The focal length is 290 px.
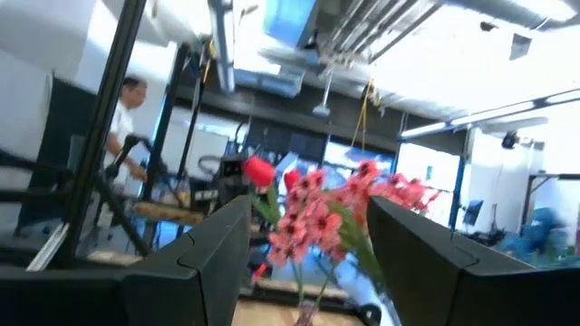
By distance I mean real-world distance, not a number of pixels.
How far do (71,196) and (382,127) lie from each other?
452.2cm

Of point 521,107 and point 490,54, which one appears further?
point 521,107

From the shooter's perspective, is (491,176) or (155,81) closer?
(155,81)

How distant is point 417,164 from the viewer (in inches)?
182.70

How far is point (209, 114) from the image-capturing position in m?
4.25

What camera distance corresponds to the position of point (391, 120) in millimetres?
4705

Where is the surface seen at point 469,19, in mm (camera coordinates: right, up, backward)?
(1858, 1440, -2985)

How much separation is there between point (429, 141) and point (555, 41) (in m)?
1.98

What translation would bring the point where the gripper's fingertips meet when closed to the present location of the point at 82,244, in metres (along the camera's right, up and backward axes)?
(-0.487, -0.178, -0.564)

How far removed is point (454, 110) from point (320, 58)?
228.0cm

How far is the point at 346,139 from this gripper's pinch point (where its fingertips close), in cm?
454.9

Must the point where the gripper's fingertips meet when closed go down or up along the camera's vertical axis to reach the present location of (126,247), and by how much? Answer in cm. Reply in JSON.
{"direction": "down", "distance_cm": 18.6}

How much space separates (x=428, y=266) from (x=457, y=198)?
5.11 meters

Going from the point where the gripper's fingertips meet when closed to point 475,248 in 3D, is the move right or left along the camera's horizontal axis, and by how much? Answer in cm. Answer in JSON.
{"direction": "right", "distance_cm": 3.2}

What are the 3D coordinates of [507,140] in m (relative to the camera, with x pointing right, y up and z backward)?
(3.203, 0.282, -4.275)

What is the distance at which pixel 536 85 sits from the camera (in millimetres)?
3620

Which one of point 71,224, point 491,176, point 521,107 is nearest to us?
point 71,224

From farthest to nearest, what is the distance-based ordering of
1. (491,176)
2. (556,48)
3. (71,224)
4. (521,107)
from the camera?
(491,176) → (521,107) → (556,48) → (71,224)

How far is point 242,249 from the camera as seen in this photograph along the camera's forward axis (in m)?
0.09

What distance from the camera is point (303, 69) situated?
394.5cm

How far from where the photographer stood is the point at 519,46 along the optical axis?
3168mm

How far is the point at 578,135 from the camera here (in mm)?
3547

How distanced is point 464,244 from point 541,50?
424.1 centimetres

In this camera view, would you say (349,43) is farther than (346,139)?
No

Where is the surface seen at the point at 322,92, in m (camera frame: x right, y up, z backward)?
(0.520, 1.037, -4.548)

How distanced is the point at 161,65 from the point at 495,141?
475.0 centimetres

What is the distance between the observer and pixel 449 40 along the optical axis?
129.03 inches
